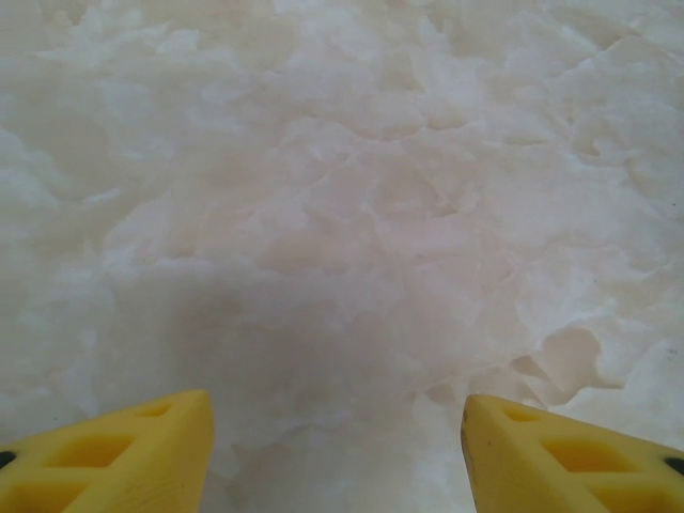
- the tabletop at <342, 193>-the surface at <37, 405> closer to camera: surface at <37, 405>
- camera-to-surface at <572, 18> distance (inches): 9.4
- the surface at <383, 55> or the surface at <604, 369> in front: surface at <604, 369>
